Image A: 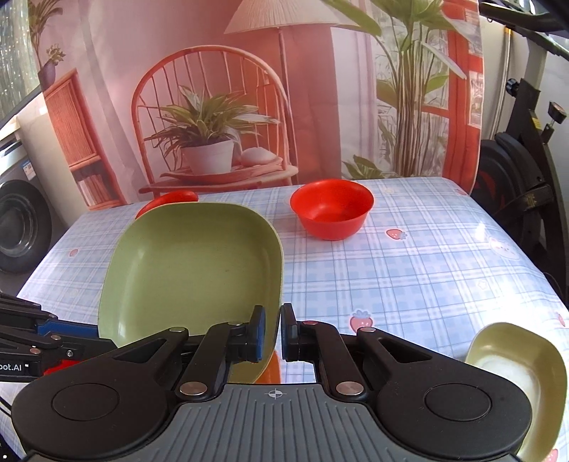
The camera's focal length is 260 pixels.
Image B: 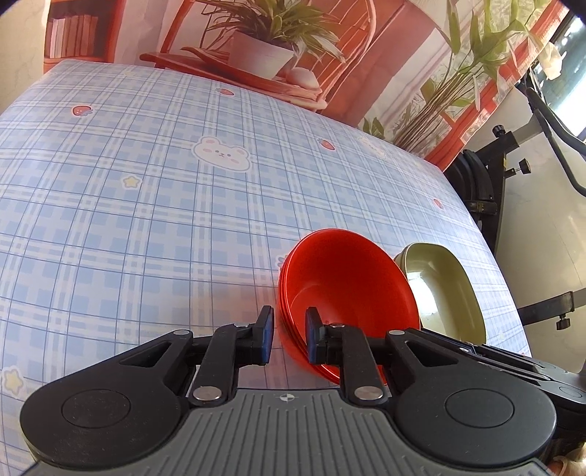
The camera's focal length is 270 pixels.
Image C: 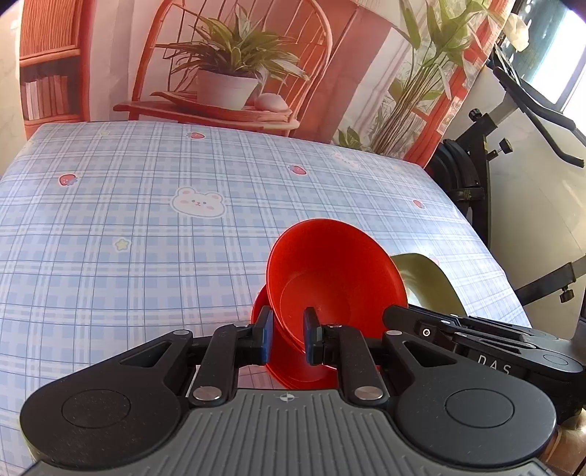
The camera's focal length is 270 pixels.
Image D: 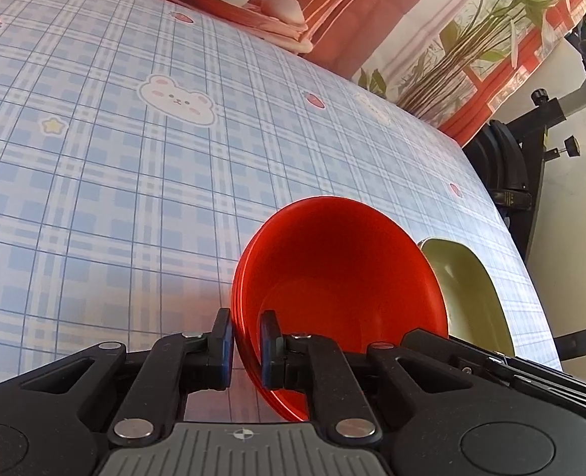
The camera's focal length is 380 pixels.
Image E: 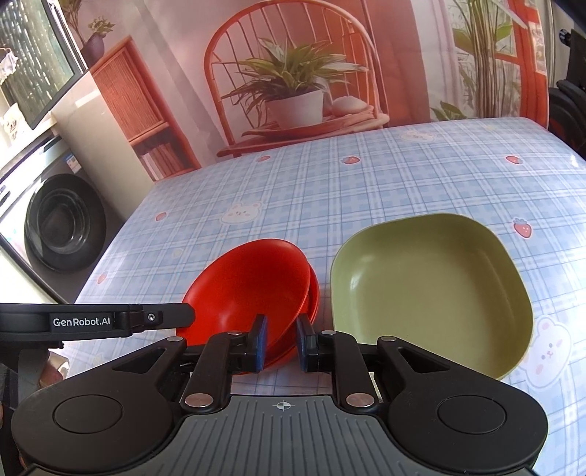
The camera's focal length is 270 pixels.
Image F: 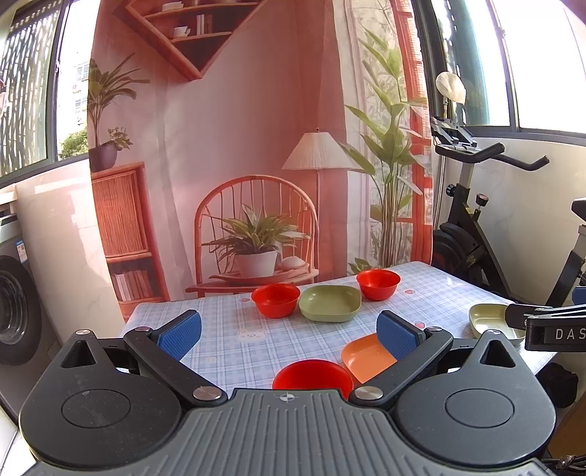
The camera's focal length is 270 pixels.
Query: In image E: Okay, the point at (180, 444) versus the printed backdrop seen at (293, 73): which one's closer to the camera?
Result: the point at (180, 444)
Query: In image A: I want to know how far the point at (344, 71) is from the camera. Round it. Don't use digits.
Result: forty-eight centimetres
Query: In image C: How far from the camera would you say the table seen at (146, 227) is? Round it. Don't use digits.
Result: twenty-five centimetres
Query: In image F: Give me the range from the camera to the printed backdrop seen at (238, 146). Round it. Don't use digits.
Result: seventy-three centimetres
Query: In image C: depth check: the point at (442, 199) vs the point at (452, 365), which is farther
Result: the point at (442, 199)
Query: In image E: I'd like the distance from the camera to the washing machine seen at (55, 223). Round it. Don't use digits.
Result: one hundred two centimetres
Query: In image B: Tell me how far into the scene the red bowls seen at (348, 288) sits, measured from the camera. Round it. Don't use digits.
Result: twenty-one centimetres
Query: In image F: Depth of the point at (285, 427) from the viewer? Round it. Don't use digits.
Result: five centimetres
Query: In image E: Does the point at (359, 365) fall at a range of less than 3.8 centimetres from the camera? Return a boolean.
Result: false
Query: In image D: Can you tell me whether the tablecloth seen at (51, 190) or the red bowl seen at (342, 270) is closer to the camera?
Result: the tablecloth
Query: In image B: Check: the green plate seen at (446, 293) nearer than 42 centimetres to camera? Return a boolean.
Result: true
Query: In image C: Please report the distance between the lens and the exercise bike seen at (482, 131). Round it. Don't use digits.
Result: sixty-nine centimetres
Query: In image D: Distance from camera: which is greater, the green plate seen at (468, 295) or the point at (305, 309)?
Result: the green plate seen at (468, 295)
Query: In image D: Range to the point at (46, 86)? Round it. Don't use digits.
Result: nineteen centimetres
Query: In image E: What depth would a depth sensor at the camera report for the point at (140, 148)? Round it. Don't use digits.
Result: seventy-one centimetres
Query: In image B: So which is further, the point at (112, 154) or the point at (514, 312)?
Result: the point at (514, 312)
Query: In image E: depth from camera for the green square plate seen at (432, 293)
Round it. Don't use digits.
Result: twenty centimetres
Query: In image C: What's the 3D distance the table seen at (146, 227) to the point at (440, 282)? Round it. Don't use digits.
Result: thirty-four centimetres
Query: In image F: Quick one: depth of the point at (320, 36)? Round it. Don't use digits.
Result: sixty-seven centimetres
